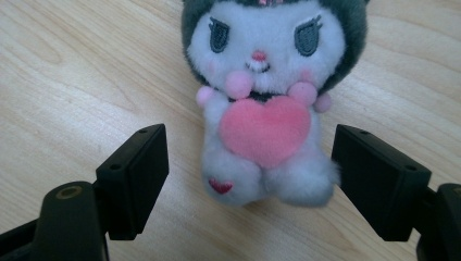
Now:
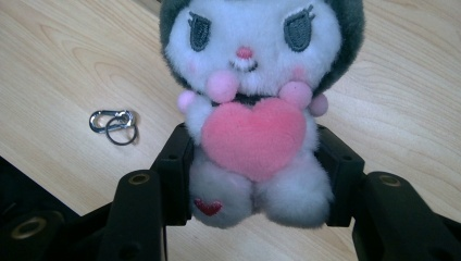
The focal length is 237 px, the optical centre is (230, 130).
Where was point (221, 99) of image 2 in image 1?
moved
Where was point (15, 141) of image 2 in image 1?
out of view
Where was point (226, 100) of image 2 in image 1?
moved
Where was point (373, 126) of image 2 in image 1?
[393, 32]
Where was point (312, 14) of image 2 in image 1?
moved
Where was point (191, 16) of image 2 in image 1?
moved
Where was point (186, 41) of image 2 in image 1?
moved
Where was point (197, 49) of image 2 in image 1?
moved
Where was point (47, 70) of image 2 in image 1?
out of view
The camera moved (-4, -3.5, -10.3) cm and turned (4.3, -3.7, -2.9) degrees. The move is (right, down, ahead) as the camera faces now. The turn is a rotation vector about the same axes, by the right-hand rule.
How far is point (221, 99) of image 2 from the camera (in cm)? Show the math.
In image 1: it moved, so can't triangulate
Depth by eye: about 6.2 cm
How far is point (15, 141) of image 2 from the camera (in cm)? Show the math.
In image 1: out of view, so can't triangulate
Depth by eye: about 24.9 cm
